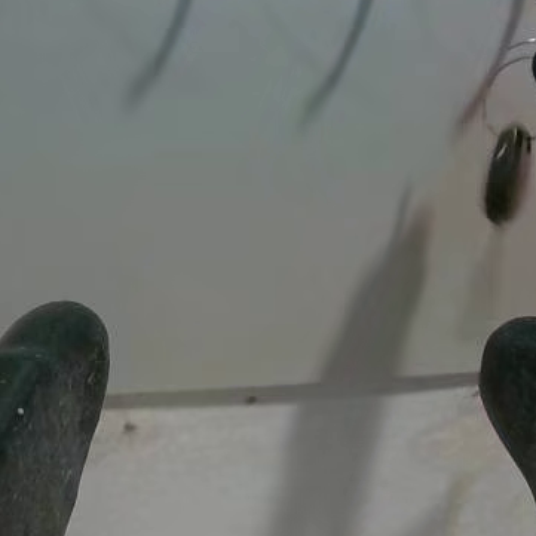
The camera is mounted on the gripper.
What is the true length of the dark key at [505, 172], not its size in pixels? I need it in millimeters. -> It's about 41 millimeters long.
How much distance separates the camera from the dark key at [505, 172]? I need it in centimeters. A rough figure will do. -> It's about 25 centimeters away.
